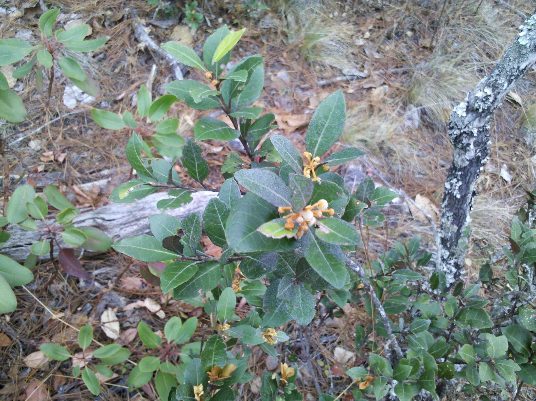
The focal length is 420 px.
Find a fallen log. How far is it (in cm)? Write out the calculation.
Position in the image: (106, 221)
Endpoints: (0, 250), (217, 194)
Span in the image = √((217 - 0)² + (250 - 194)²) = 224 px
Real span ≈ 57.5 cm
Depth = focal length · real span / span in the image = 420 · 57.5 / 224 = 107.8 cm
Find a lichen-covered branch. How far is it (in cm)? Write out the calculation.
Position in the image: (377, 305)
Endpoints: (348, 254), (402, 357)
Span in the image = √((402 - 348)² + (357 - 254)²) = 116 px
Real span ≈ 18.7 cm
Depth = focal length · real span / span in the image = 420 · 18.7 / 116 = 67.7 cm
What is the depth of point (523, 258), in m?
0.693
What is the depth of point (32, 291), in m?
1.063
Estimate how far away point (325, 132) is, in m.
0.480
